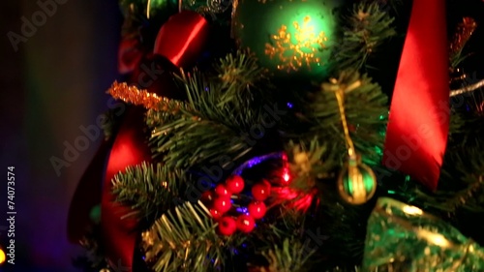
### Tell me the distance between the gold sparkle streamer located at (136, 96) and the green ribbed ornament located at (356, 183).
(A) 4.4 in
(B) 18.5 in
(C) 37.7 in
(D) 9.0 in
D

### What's the spatial distance between the red berry cluster located at (226, 205) and the red ribbon located at (134, 137)?
(A) 3.1 in
(B) 10.7 in
(C) 5.7 in
C

### Is the breadth of the red berry cluster smaller than 5 in?
(A) No
(B) Yes
B

### the gold sparkle streamer located at (136, 96), width
Report lengths in inches.
0.6 in

### How far away does the red berry cluster sit from the point where this was shot?
(A) 23.3 in
(B) 3.7 in
(C) 12.6 in
(D) 6.8 in
A

